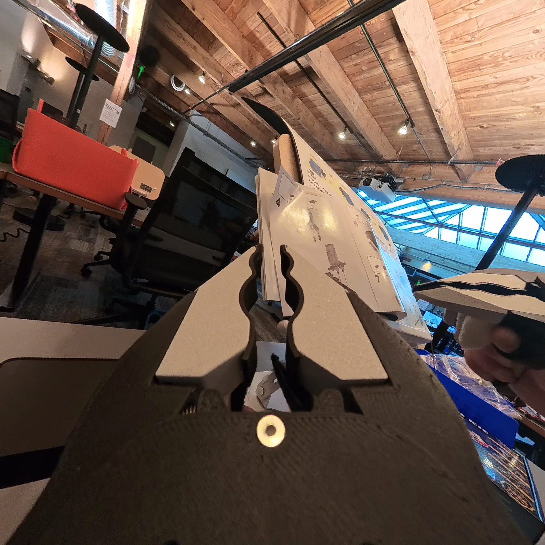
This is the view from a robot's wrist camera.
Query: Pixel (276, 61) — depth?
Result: Pixel (276, 61) sits about 304.2 cm away.
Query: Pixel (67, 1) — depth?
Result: Pixel (67, 1) sits about 378.6 cm away.
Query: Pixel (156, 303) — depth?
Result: Pixel (156, 303) sits about 191.4 cm away.
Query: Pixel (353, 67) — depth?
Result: Pixel (353, 67) sits about 313.9 cm away.
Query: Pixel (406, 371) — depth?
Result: Pixel (406, 371) sits about 6.5 cm away.
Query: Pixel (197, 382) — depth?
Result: Pixel (197, 382) sits about 6.3 cm away.
